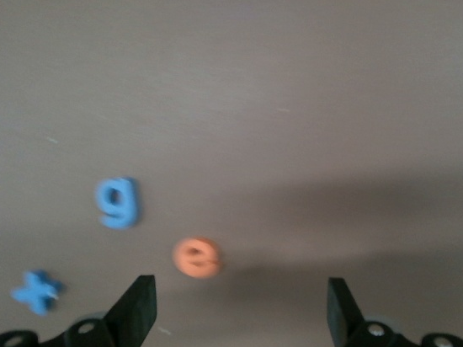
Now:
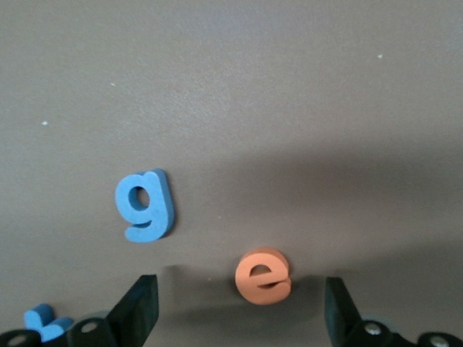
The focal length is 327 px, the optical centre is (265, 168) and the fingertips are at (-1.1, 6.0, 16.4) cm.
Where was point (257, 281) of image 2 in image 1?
[192, 259]
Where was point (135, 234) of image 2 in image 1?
[109, 222]
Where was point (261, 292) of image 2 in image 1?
[195, 268]
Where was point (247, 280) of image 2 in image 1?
[185, 258]
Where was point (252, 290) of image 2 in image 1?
[189, 265]
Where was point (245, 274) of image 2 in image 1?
[184, 254]
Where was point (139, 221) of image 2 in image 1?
[112, 212]
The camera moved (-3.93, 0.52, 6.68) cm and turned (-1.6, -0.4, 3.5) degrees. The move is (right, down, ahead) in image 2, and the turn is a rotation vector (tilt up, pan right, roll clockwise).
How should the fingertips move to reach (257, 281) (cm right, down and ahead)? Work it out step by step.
Match in image 1: (192, 259)
Lens distortion: small
With the camera's turn undone = (192, 259) rotated by (1.6, 0.4, -3.5) degrees = (200, 253)
Parallax in x = 200 - 257 = -57 px
Pixels from centre = 200 - 265 = -65 px
Depth = (focal length * move right - pixels from centre * move ahead) / parallax = (327 * (-3.93) - (-65) * 6.68) / (-57) = (-1285.11 - (-434.2)) / (-57) = -850.91 / (-57) = 14.9 cm
Right of the camera = (x - centre x) * depth / focal length = (257 - 265) * 14.9 / 327 = -0.4 cm
Down from the camera = (y - centre y) * depth / focal length = (281 - 168) * 14.9 / 327 = 5.1 cm
From the fingertips = (right, down, depth) - fingertips = (-0.4, 5.1, 14.9) - (-1.1, 6.0, 16.4) = (0.7, -0.9, -1.5) cm
Would closing now pinch that exact spot? yes
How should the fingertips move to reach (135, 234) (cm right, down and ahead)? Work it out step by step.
Match in image 1: (109, 222)
Lens distortion: small, but there's too little parallax to triangulate reliably
Depth by eye: about 15.2 cm
Right of the camera = (x - centre x) * depth / focal length = (135 - 265) * 15.2 / 327 = -6.0 cm
Down from the camera = (y - centre y) * depth / focal length = (234 - 168) * 15.2 / 327 = 3.1 cm
From the fingertips = (right, down, depth) - fingertips = (-6.0, 3.1, 15.2) - (-1.1, 6.0, 16.4) = (-4.9, -2.9, -1.2) cm
Would closing now pinch that exact spot? no
